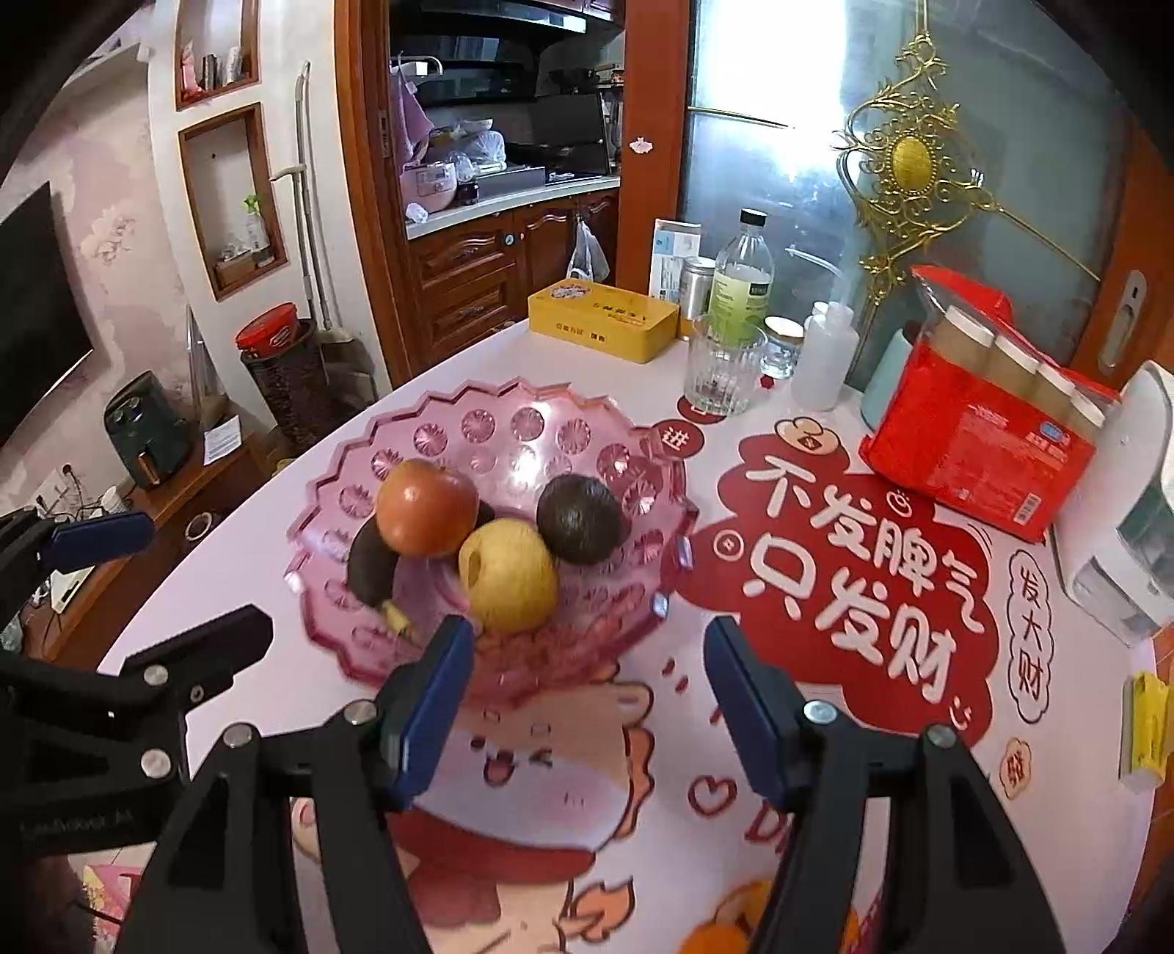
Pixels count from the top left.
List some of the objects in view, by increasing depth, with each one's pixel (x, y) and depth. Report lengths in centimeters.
yellow pear: [508, 572]; 25.2 cm
red apple: [424, 509]; 26.4 cm
dark avocado: [371, 564]; 26.7 cm
dark avocado: [578, 519]; 28.2 cm
pink glass fruit bowl: [511, 439]; 37.6 cm
white plastic squeeze bottle: [830, 342]; 41.9 cm
clear drinking glass: [723, 368]; 42.4 cm
green label bottle: [744, 271]; 44.9 cm
small glass jar: [784, 337]; 47.7 cm
yellow cardboard box: [633, 326]; 49.9 cm

